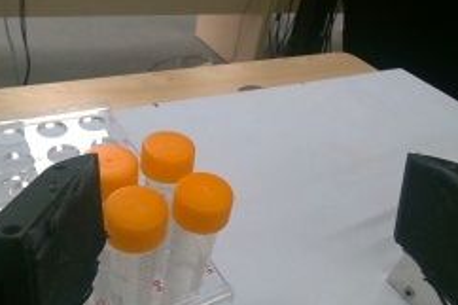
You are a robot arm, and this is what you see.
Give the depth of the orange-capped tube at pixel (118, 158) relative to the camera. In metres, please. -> Around 0.147 metres.
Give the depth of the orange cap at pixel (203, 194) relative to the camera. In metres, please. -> Around 0.141 metres.
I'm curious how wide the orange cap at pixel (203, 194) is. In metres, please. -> About 0.020 metres, judging by the image.
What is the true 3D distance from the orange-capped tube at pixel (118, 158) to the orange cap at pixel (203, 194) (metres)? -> About 0.033 metres apart.
